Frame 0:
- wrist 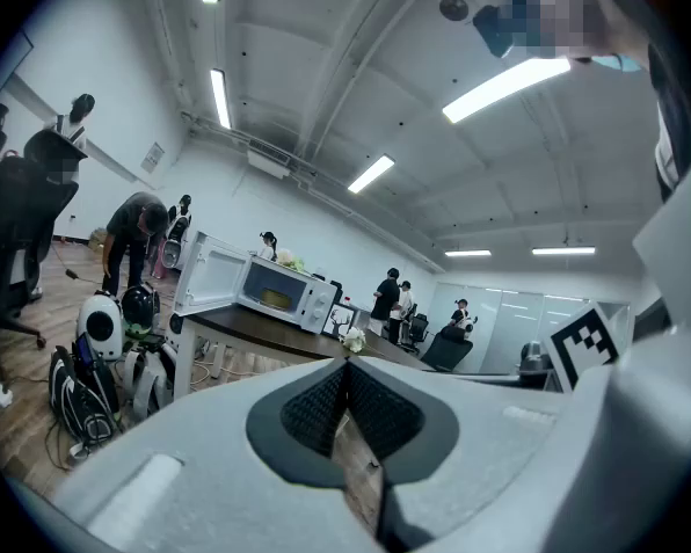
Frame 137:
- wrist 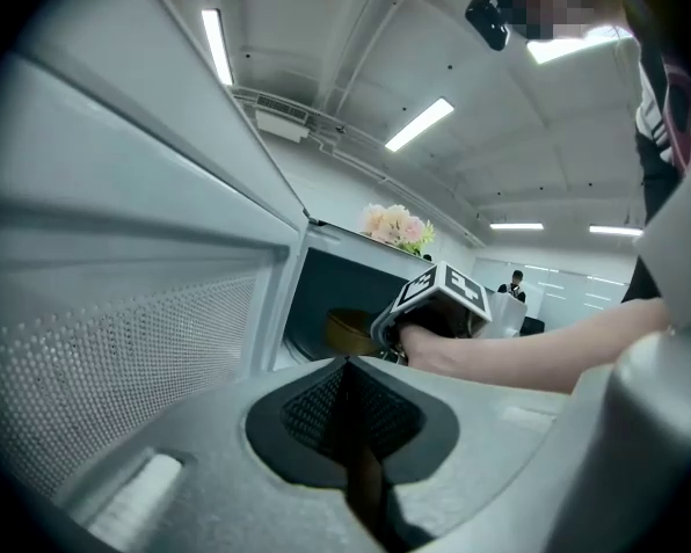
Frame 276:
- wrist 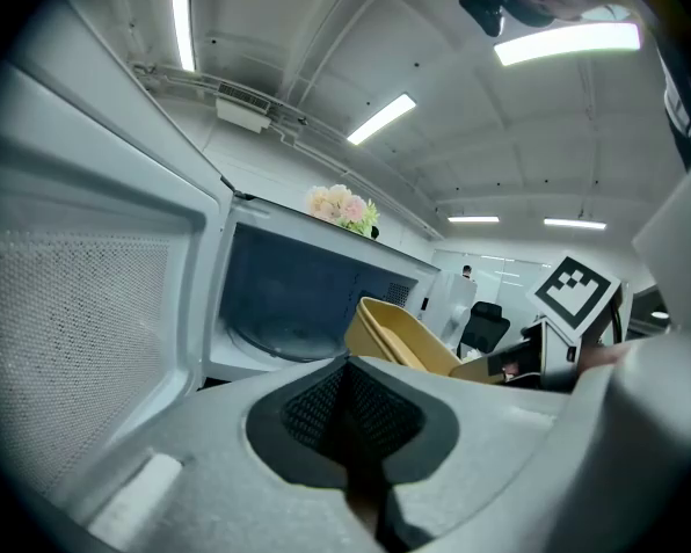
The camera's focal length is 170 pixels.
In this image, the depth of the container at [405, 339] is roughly twenty-four centimetres.
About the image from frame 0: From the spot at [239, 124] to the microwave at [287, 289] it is four hundred fourteen centimetres.
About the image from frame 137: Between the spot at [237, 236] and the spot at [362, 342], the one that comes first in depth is the spot at [237, 236].
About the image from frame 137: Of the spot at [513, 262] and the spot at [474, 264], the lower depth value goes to the spot at [513, 262].
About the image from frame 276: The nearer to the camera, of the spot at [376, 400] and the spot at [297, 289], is the spot at [376, 400].
